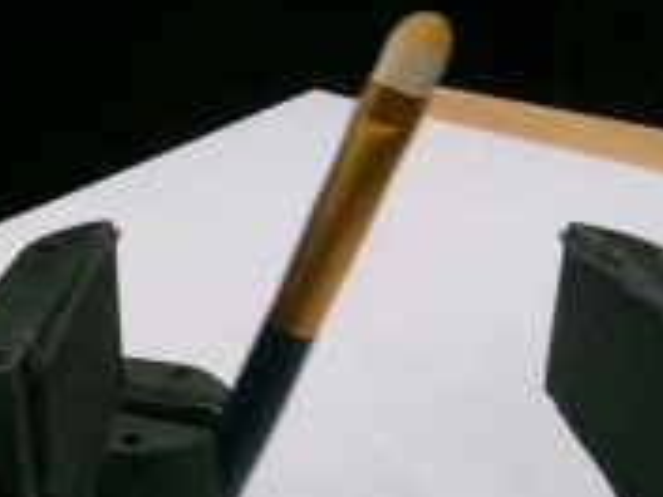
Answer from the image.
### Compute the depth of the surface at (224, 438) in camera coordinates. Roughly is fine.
The surface at (224, 438) sits about 11cm away.

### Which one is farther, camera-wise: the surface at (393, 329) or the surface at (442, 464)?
The surface at (393, 329) is farther.

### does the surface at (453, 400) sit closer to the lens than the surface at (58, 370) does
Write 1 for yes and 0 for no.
0

